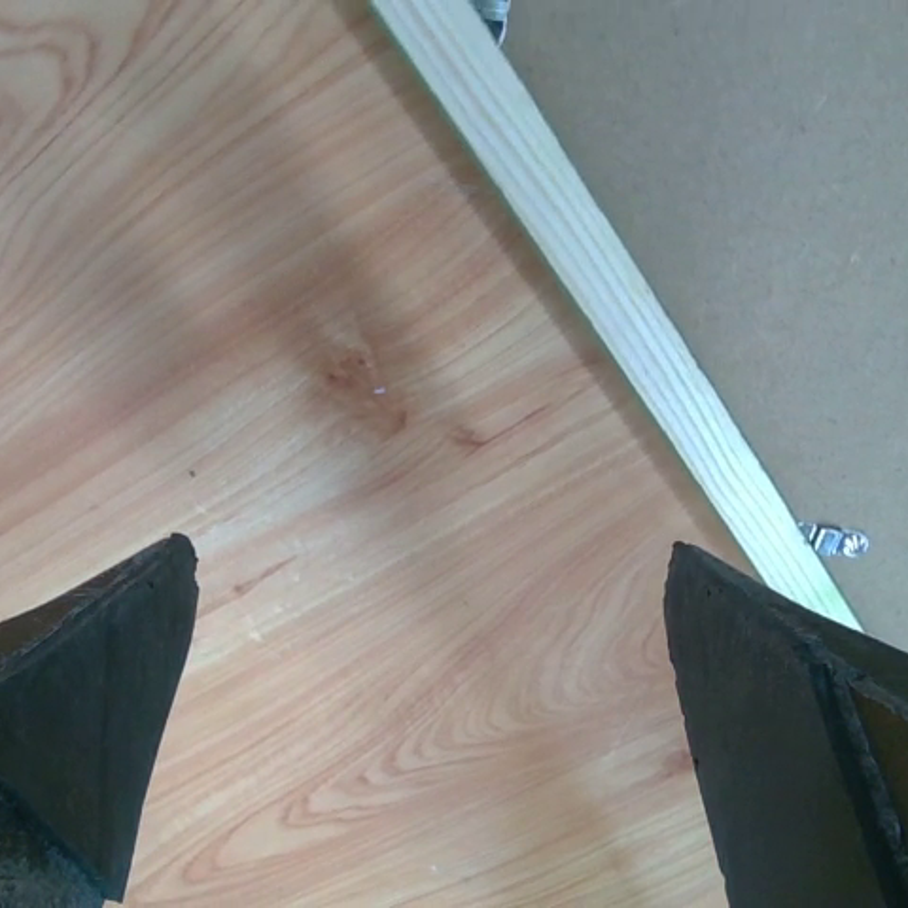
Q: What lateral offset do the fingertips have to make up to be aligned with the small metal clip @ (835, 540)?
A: Right: 119 mm.
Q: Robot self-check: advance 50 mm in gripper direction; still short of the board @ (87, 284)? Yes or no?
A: Yes.
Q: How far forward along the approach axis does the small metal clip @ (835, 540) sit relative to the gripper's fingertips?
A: About 53 mm.
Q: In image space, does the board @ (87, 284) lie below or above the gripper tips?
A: Above.
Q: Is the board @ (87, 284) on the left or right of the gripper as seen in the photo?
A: Left.
